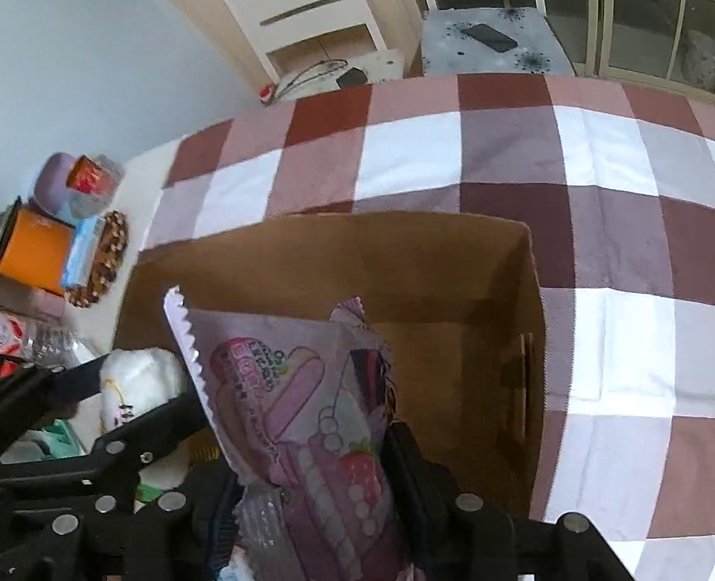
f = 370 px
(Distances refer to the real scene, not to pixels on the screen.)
- distance from pixel <212, 209> to pixel <240, 181>: 4.7 centimetres
- distance from pixel <203, 548> to pixel <570, 255>: 29.8 centimetres
- distance from pixel <305, 103> to pixel <554, 136>: 28.2 centimetres
- z offset pixel <305, 103> from pixel <273, 527>: 33.4 centimetres
- greater camera distance (pixel <212, 209>, pixel <570, 255>): Pixel <212, 209>
